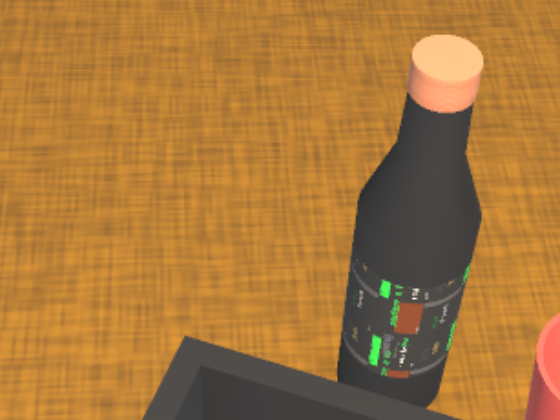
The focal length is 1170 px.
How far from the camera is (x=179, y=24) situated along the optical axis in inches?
34.11

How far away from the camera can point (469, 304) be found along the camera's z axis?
699 mm

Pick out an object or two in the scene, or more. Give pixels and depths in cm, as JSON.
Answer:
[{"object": "bottle", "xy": [414, 234], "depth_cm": 53.6}]

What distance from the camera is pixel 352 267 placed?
0.583 m

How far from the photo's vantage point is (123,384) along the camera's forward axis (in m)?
0.652

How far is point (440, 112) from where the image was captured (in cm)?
49.6
